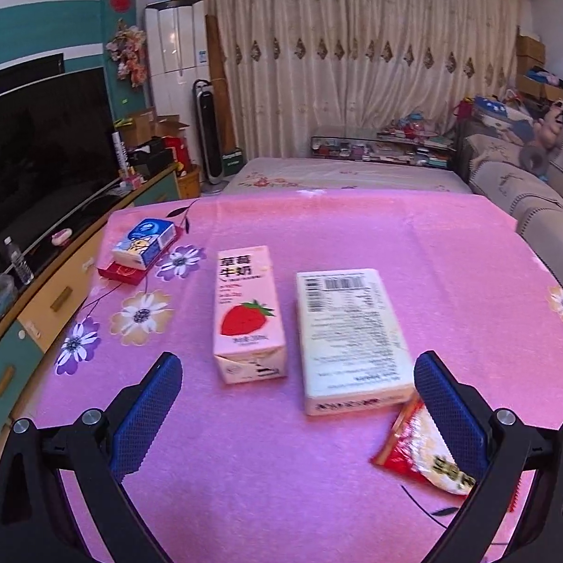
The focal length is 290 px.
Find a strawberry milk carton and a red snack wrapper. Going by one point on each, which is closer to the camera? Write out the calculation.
Strawberry milk carton: pixel (248, 312), depth ≈ 20.2 cm
Red snack wrapper: pixel (424, 456), depth ≈ 14.0 cm
Compare the depths: 14.0 < 20.2
Closer: red snack wrapper
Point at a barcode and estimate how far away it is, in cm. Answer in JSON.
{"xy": [344, 282], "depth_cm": 23.3}
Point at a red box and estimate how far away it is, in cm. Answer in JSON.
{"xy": [127, 273], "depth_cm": 29.5}
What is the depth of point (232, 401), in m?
0.188
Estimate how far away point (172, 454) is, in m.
0.154
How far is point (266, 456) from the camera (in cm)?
15.7
